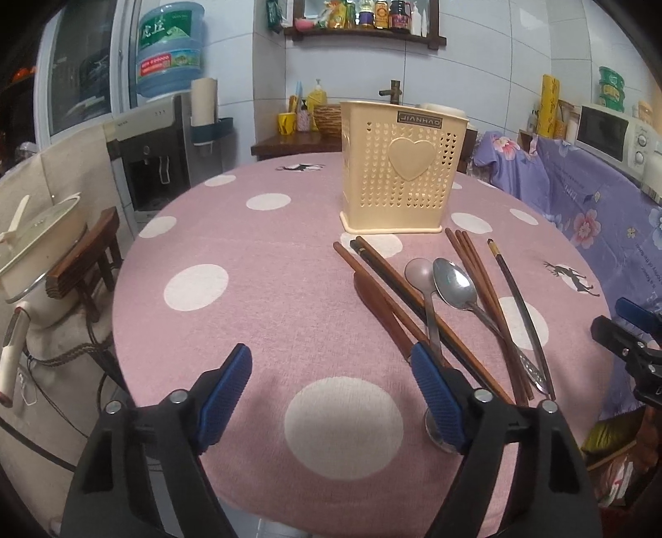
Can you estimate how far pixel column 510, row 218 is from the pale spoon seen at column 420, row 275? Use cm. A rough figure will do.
32 cm
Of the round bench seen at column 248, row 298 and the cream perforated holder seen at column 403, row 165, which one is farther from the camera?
the cream perforated holder
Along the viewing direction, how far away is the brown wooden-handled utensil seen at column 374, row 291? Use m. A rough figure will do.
0.21 m
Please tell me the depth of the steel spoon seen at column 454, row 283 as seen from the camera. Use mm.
207 mm
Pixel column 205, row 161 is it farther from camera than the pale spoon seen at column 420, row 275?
yes
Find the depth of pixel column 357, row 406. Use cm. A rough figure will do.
14 cm
